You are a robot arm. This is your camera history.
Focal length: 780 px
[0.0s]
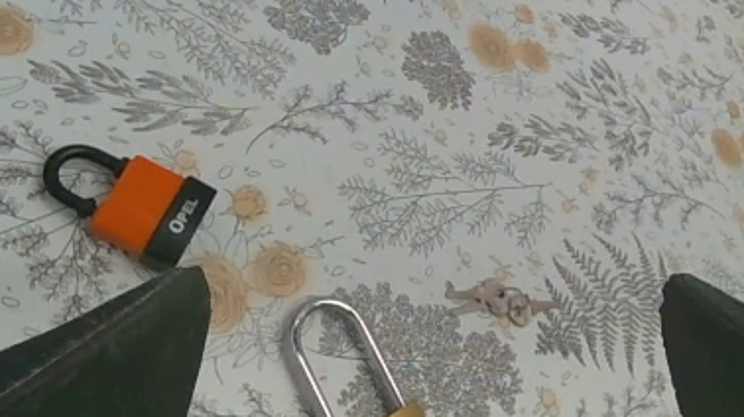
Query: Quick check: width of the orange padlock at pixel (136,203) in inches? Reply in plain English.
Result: Best guess: 1.7 inches.
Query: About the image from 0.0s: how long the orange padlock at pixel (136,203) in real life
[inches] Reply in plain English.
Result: Maybe 2.9 inches.
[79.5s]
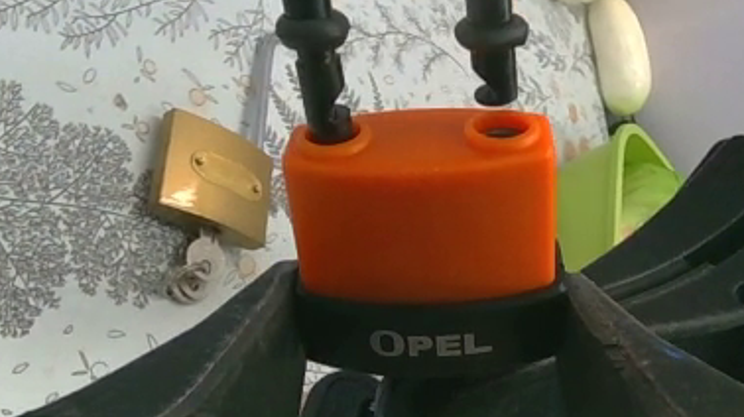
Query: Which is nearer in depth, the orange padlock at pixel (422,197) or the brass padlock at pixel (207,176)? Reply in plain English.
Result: The orange padlock is closer.
